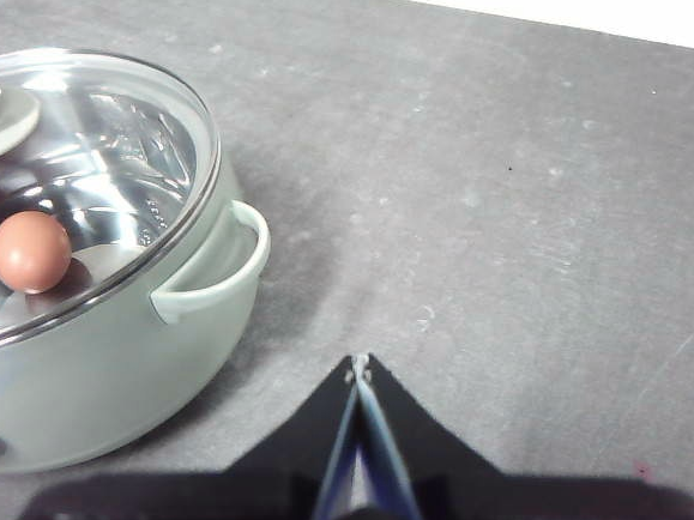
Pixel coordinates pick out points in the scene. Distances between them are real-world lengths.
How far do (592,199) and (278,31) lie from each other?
0.42m

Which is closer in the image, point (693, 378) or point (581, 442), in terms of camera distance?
point (581, 442)

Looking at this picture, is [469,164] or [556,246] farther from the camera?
[469,164]

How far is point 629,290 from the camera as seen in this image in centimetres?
39.4

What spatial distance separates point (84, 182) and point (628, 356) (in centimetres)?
39.9

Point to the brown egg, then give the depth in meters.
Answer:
(30, 252), 0.320 meters

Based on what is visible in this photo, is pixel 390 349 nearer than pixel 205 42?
Yes

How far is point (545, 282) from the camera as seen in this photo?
402 mm

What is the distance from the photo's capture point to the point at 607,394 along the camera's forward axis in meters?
0.34

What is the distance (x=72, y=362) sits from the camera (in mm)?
249

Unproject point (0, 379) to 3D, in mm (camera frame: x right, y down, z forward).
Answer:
(-149, 51, 237)

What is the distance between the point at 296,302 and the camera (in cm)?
39.9

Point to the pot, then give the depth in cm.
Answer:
(112, 339), 25.5 cm

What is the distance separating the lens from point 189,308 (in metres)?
0.26

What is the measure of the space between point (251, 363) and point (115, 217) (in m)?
0.16

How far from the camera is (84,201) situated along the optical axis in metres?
0.40

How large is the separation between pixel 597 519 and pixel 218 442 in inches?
12.25

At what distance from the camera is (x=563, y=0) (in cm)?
64.0

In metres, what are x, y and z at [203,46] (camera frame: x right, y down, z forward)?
(-0.169, -0.252, 0.645)
